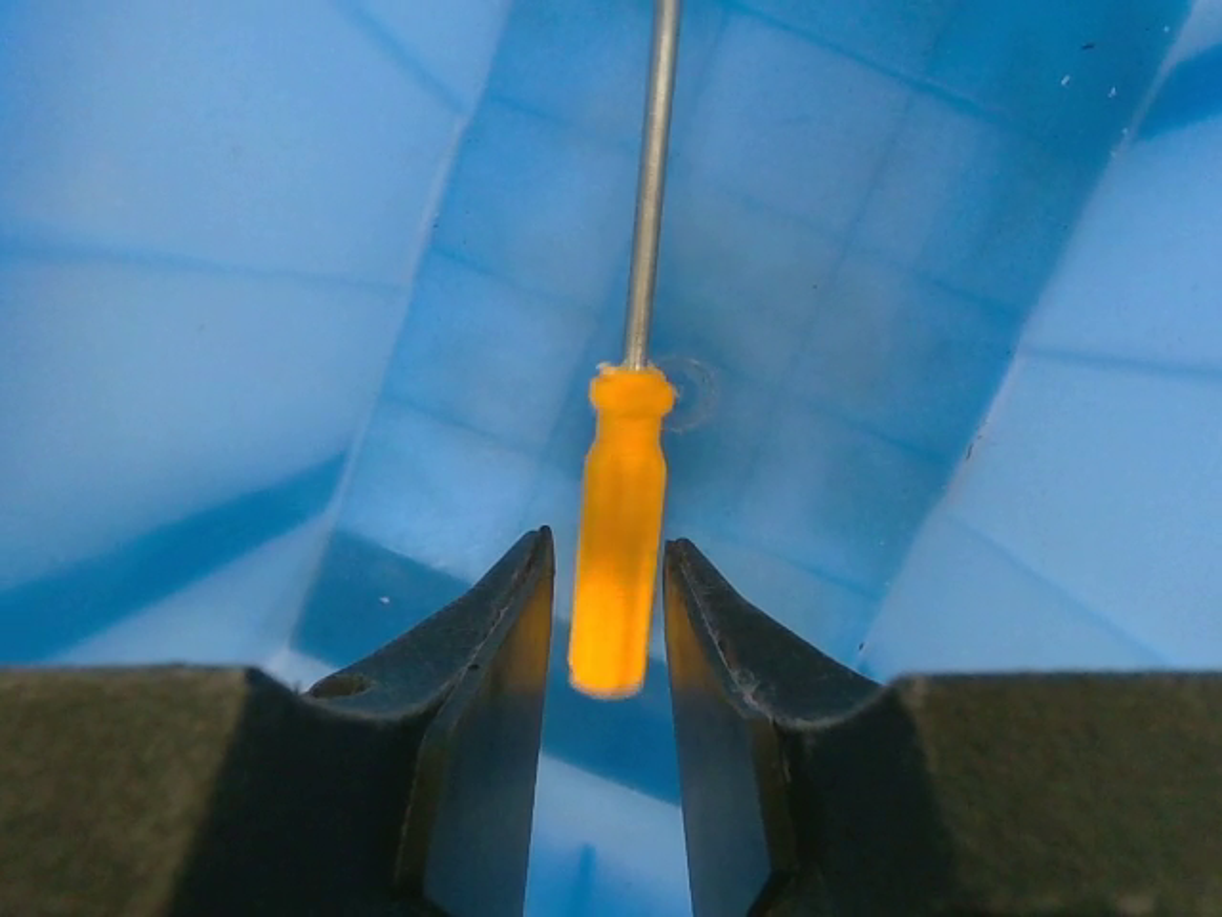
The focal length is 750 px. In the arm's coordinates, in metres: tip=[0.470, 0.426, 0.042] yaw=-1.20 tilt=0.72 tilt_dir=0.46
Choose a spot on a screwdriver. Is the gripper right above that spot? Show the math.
Screwdriver: pixel (625, 497)
Where the gripper would land: (606, 551)
Offset right in the picture ≈ 0.003 m
Offset up in the picture ≈ 0.012 m
Picture right, in the arm's axes = (cos(yaw), sin(yaw)) = (cos(-1.20), sin(-1.20)) = (0.362, -0.932)
Picture up, in the arm's axes = (-sin(yaw), cos(yaw)) = (0.932, 0.362)
Move = offset right * picture right + offset up * picture up = 0.003 * (0.362, -0.932) + 0.012 * (0.932, 0.362) = (0.012, 0.002) m
Goal = tip + move = (0.470, 0.426) + (0.012, 0.002) = (0.482, 0.428) m
Length of the move = sqrt(0.012^2 + 0.002^2) = 0.012 m
Lined up (within 0.02 m)? 0.012 < 0.02, so yes
